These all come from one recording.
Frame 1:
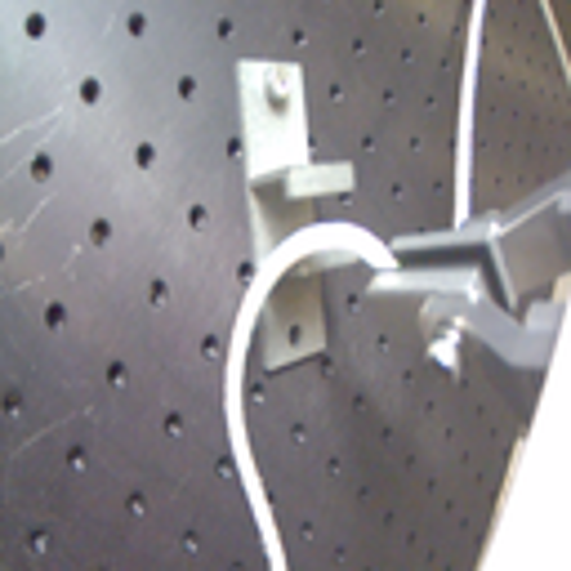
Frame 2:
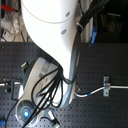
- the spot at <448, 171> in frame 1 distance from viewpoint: 24.6 centimeters
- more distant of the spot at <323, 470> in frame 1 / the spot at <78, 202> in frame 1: the spot at <323, 470> in frame 1
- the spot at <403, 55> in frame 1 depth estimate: 23.1 centimeters
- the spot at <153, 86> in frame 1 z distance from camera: 14.8 centimeters
